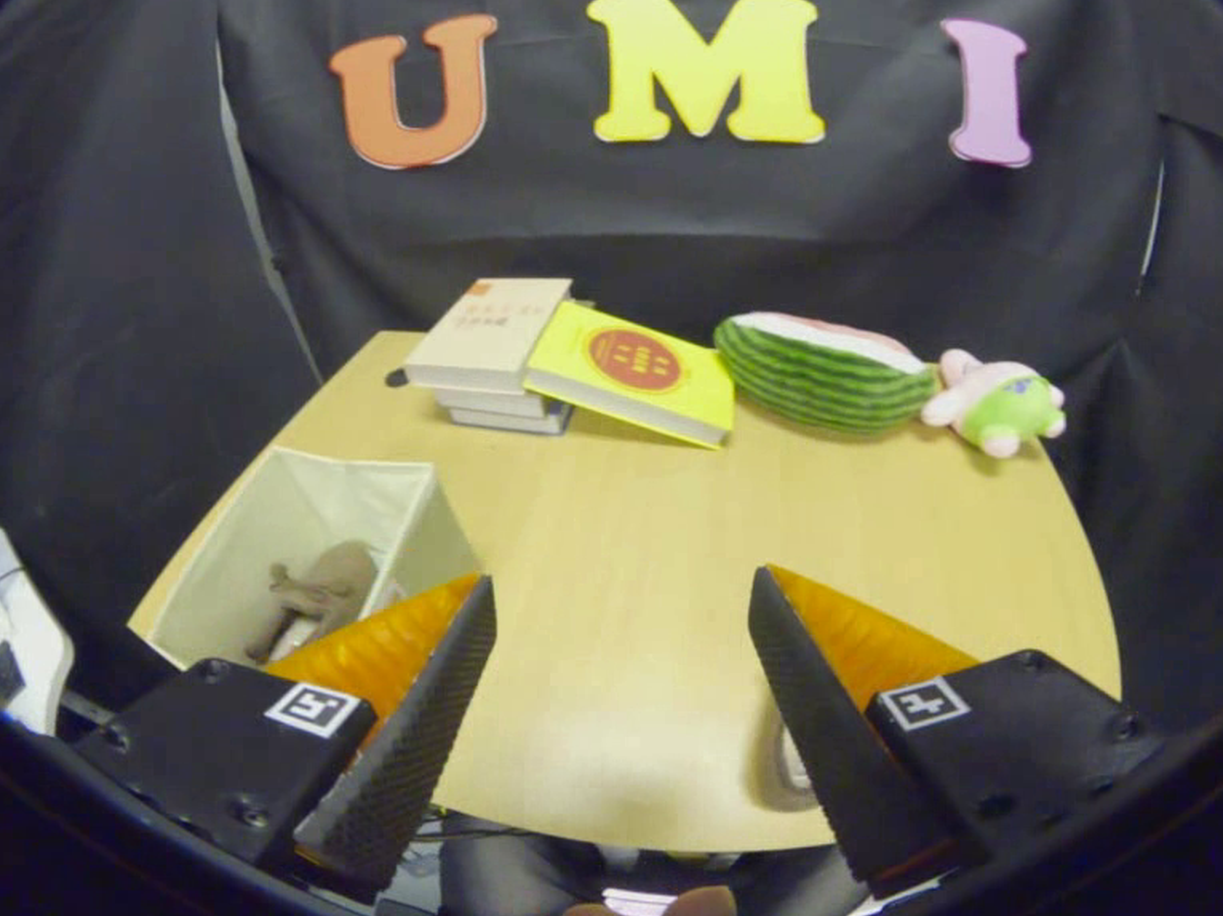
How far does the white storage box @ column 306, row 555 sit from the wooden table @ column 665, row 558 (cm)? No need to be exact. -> About 38cm.
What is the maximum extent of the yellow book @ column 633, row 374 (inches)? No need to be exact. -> About 11in.
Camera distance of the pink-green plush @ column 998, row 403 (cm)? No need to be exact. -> About 55cm.
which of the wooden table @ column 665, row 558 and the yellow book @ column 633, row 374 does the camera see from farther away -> The yellow book.
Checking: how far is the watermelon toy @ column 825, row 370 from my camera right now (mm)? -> About 603mm.
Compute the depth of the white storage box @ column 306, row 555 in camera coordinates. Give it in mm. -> About 457mm.
